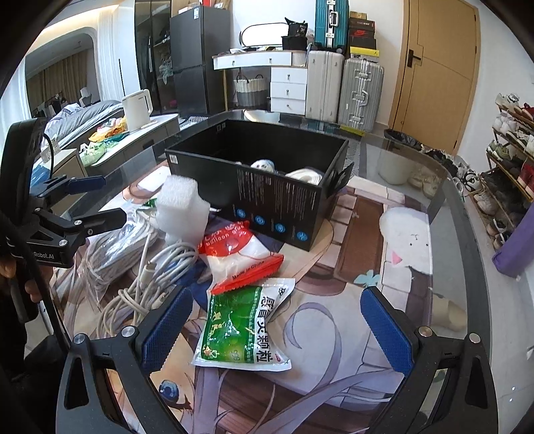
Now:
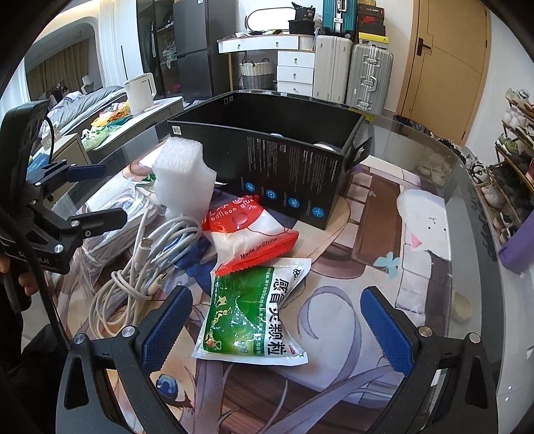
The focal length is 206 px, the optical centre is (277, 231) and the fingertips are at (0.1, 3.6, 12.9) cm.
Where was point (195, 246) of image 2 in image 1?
[192, 268]
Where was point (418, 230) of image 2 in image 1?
[400, 247]
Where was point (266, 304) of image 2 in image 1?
[254, 319]
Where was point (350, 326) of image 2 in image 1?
[331, 337]
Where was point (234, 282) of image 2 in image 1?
[227, 300]
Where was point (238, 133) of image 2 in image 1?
[229, 166]
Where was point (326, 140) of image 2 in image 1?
[311, 165]
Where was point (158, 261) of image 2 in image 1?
[160, 281]
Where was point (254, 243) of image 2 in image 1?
[244, 266]
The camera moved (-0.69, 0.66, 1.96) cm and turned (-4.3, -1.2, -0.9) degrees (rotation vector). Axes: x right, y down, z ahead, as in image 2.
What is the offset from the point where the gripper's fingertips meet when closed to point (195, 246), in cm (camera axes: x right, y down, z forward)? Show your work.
Match in image 1: (192, 268)
Lens distortion: small
Without the rotation = (192, 268) rotated by (4.3, 1.2, 0.9) degrees = (197, 251)
Parallax in y = 251 − 246 = 5 px, too small to triangulate
Depth ≈ 16.0 cm
Right of the camera ≈ -6.8 cm
Down from the camera ≈ 1.3 cm
Offset = (right, down, depth) − fingertips = (-6.8, 1.3, 16.0) − (0.1, 3.6, 12.9) = (-6.9, -2.3, 3.1) cm
If I closed now, would that point be between the fingertips? no
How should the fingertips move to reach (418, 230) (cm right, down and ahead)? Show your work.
Match in image 1: (400, 247)
Lens distortion: too large to triangulate
Depth ≈ 17.7 cm
Right of the camera ≈ 14.8 cm
Down from the camera ≈ -0.1 cm
Offset = (right, down, depth) − fingertips = (14.8, -0.1, 17.7) − (0.1, 3.6, 12.9) = (14.7, -3.7, 4.8) cm
If I closed now, would that point be between the fingertips? no
